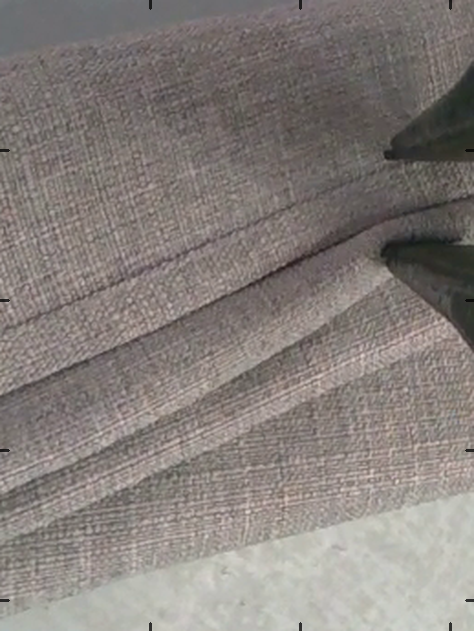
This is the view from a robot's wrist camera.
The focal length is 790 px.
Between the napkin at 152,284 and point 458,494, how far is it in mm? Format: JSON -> {"value_mm": 79}
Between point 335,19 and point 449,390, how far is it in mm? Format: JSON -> {"value_mm": 76}
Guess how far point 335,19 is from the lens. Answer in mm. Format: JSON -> {"value_mm": 138}
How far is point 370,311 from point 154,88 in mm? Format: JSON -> {"value_mm": 56}
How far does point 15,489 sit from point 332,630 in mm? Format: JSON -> {"value_mm": 77}
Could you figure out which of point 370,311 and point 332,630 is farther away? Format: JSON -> {"value": "point 332,630"}
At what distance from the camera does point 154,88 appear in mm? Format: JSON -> {"value_mm": 131}
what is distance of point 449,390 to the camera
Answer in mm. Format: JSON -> {"value_mm": 158}
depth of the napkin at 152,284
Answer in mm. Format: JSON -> {"value_mm": 135}
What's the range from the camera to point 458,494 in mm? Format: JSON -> {"value_mm": 166}
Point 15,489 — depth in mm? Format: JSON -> {"value_mm": 135}
